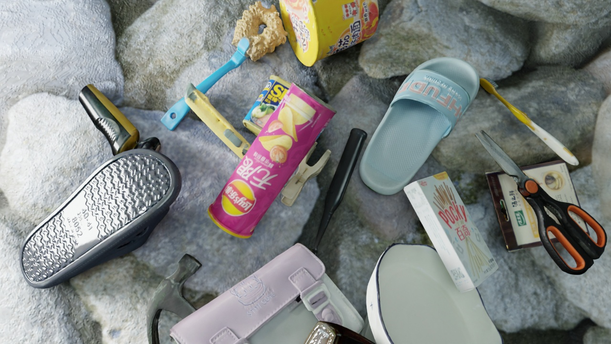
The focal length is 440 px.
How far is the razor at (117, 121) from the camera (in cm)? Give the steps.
Edge pixels: (82, 88), (159, 151)
True size across the view ≈ 14.8 cm
Apparent size = √((159 - 82)² + (151 - 88)²) = 99 px
Distance from the camera = focal length · true size / apparent size = 440 · 14.8 / 99 = 65.8 cm
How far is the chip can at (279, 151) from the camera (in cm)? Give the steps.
Edge pixels: (315, 96), (222, 230)
True size across the view ≈ 21.7 cm
Apparent size = √((315 - 222)² + (230 - 96)²) = 163 px
Distance from the camera = focal length · true size / apparent size = 440 · 21.7 / 163 = 58.6 cm
